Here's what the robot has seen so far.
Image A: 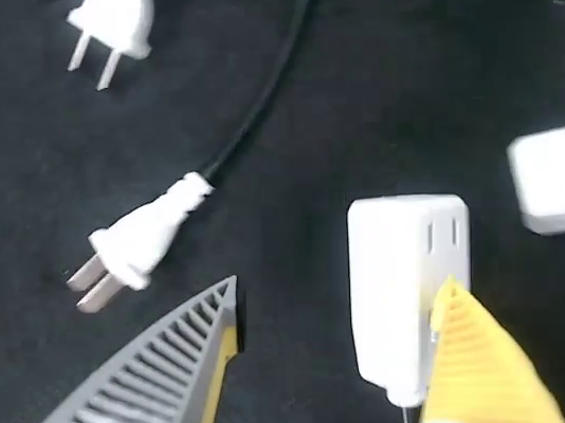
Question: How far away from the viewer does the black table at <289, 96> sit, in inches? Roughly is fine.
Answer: Roughly 6 inches

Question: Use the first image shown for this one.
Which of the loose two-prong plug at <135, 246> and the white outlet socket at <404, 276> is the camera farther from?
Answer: The loose two-prong plug

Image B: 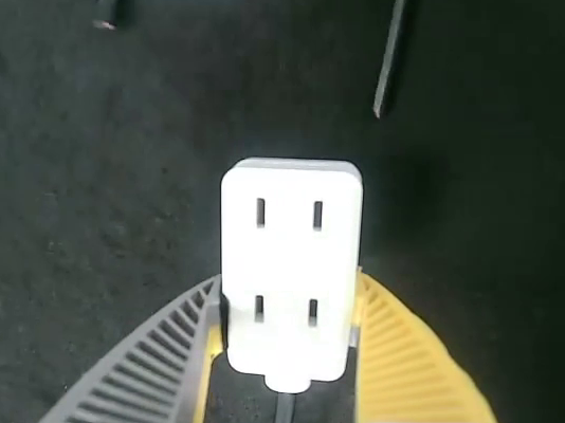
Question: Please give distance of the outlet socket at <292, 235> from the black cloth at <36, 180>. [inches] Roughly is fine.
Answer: Roughly 3 inches

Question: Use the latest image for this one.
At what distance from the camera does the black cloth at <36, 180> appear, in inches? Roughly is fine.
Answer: Roughly 6 inches

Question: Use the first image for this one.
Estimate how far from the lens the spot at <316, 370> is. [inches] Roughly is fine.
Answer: Roughly 6 inches

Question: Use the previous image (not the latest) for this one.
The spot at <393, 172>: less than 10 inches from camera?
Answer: Yes

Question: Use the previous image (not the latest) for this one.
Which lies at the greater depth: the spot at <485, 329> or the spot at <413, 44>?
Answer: The spot at <413, 44>

